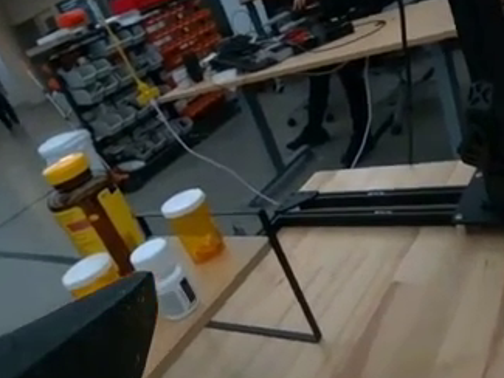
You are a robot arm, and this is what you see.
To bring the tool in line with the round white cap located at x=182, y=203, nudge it left.
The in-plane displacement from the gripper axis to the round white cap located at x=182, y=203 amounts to 12.8 cm left and 10.7 cm down.
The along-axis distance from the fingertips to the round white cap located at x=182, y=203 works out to 38.1 cm.
